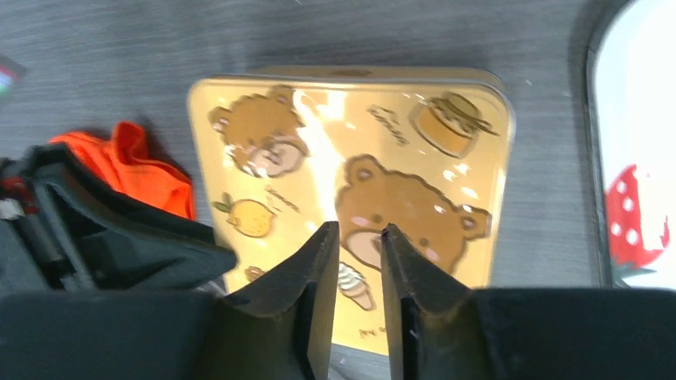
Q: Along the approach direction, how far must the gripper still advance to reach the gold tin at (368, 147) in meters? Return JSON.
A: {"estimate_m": 0.061}
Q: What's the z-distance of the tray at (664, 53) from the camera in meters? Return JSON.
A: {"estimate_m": 0.182}
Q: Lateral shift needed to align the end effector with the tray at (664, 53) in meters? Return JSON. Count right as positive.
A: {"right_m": 0.150}
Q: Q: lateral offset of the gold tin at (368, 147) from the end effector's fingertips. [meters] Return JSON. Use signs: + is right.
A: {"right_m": 0.005}
